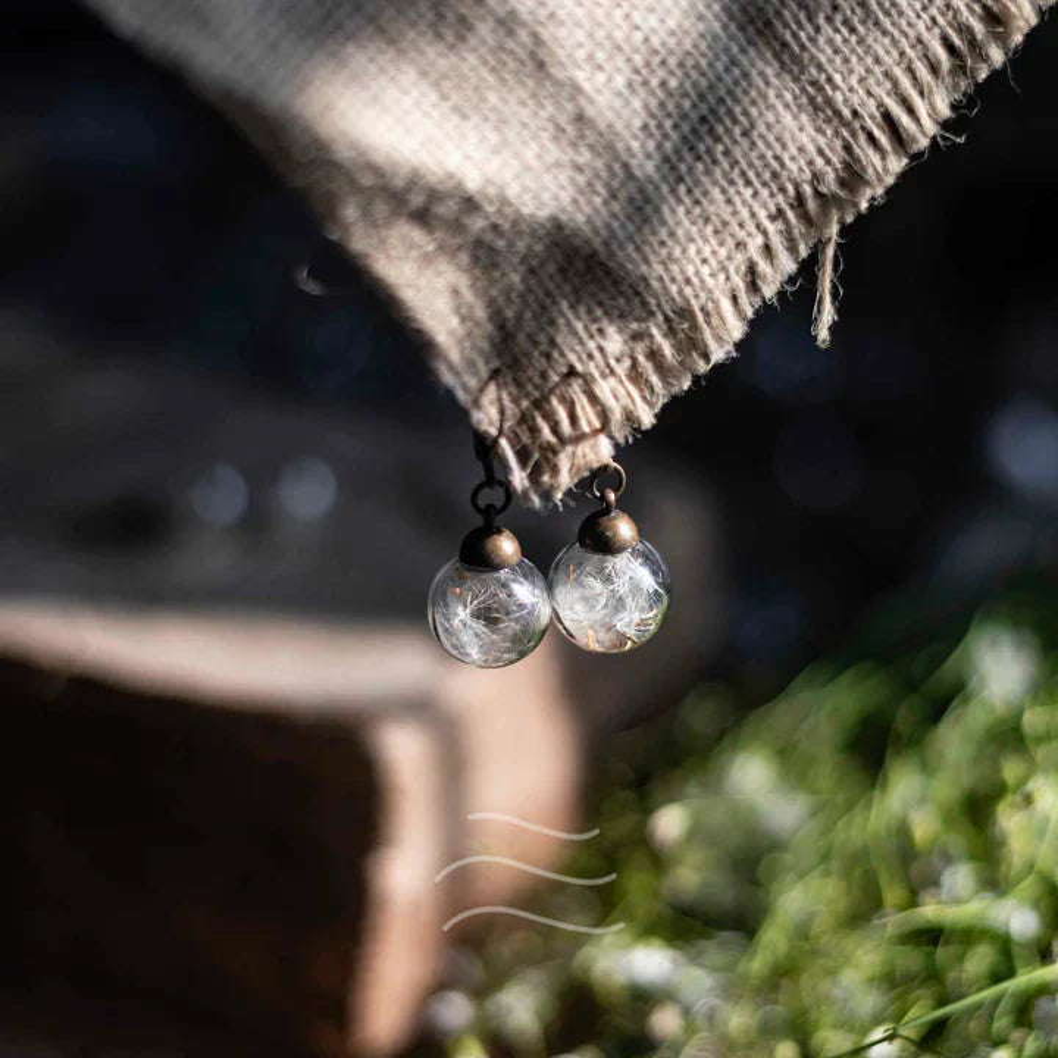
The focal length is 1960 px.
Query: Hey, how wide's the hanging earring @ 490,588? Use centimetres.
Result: 1.5 centimetres or so.
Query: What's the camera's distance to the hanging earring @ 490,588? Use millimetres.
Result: About 259 millimetres from the camera.
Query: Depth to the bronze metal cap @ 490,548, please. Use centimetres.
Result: It's roughly 25.6 centimetres from the lens.
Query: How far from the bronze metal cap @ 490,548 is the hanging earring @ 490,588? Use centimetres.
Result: Around 0.6 centimetres, point to point.
